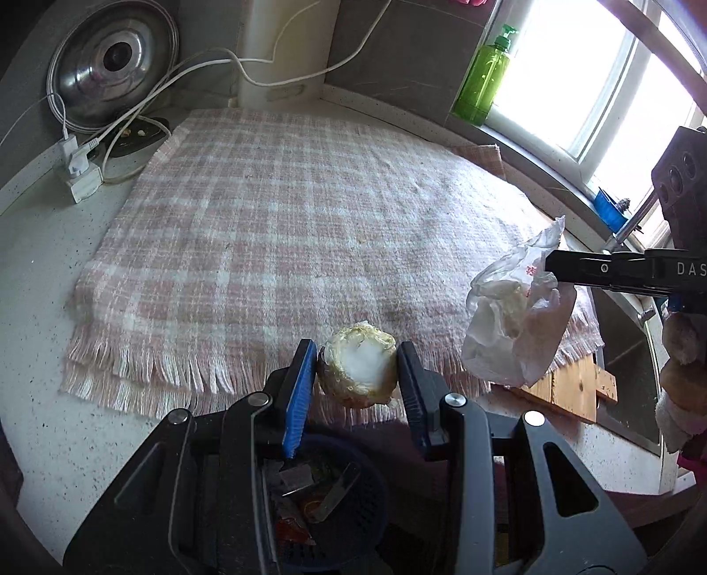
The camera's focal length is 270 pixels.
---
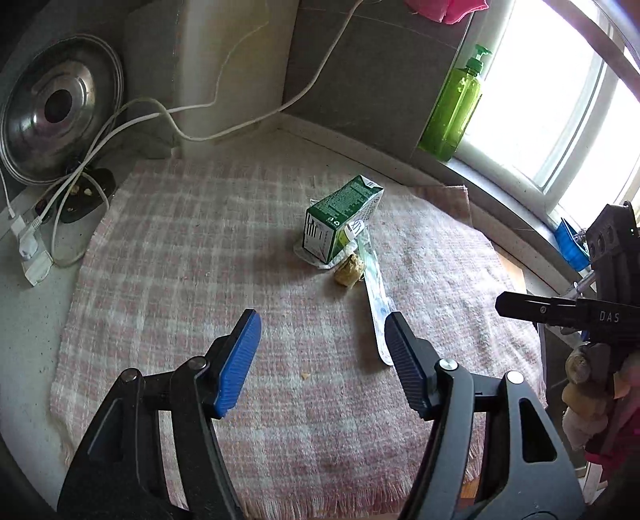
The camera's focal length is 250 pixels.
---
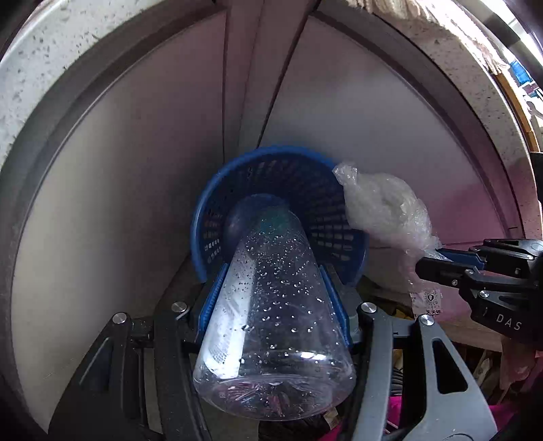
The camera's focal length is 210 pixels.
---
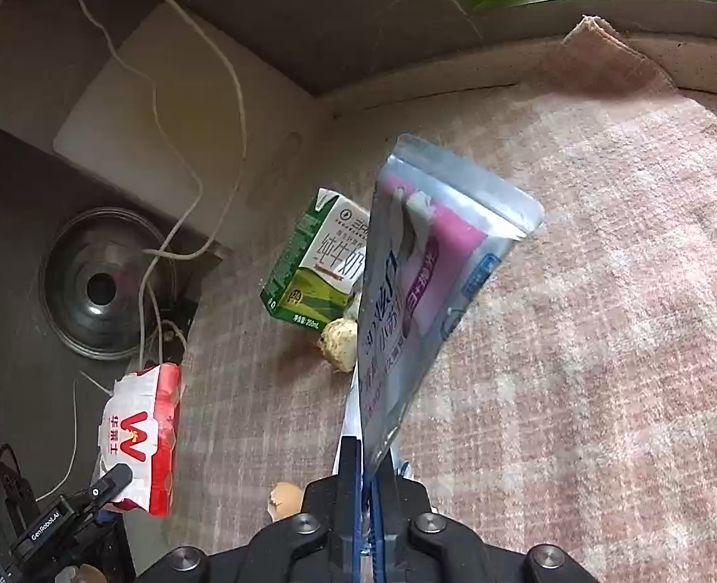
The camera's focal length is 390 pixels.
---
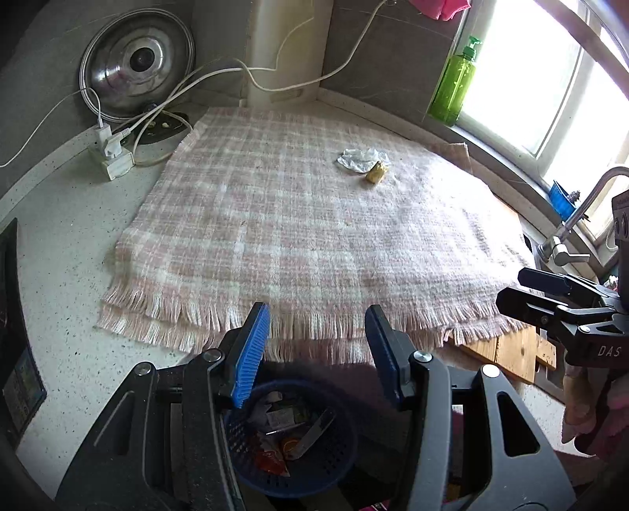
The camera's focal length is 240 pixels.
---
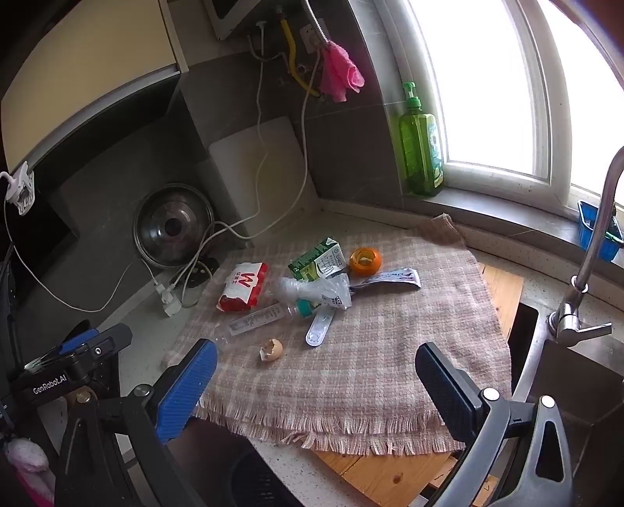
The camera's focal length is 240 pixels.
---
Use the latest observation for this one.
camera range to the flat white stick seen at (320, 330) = 40.4 cm
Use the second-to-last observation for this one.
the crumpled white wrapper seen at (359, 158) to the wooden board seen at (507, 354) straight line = 38.4 cm
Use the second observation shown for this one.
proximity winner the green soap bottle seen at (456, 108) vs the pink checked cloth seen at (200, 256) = the pink checked cloth
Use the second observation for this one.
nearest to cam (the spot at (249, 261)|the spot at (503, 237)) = the spot at (249, 261)
